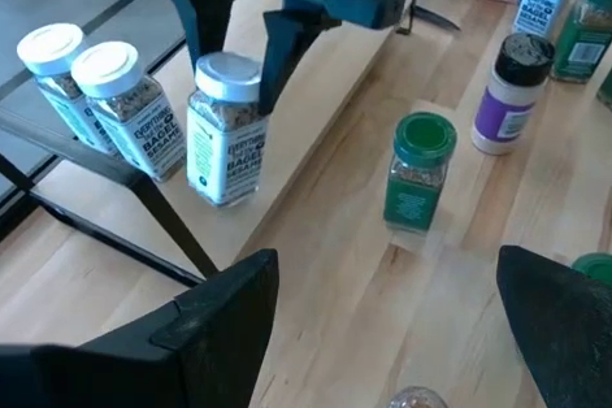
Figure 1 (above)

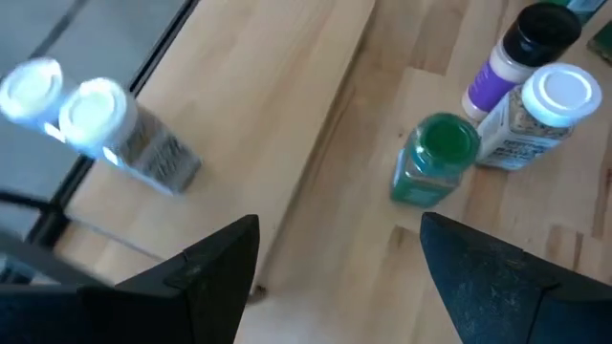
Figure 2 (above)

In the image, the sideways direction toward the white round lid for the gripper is right.
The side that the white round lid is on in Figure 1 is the left.
